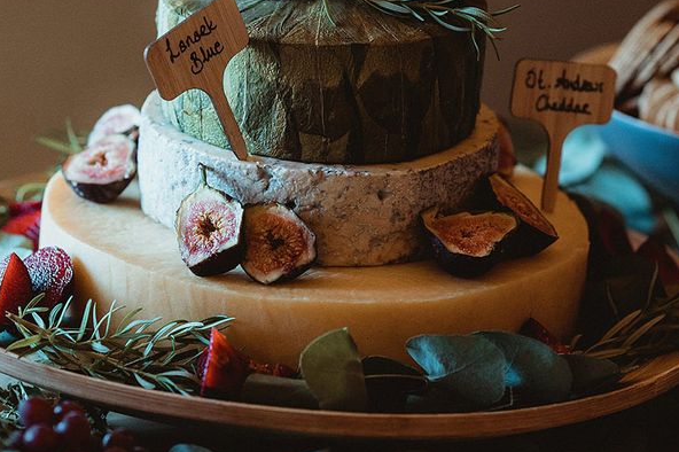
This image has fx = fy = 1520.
Determine whether the halved fig at pixel [209, 230] is wider than 1 centimeter.
Answer: Yes.
How far does the halved fig at pixel [209, 230] lie from the point of view of this shot, in centimeters?
Answer: 72.9
how wide the rosemary sprig at pixel [115, 345] is, in centimeters?
Answer: 3.4
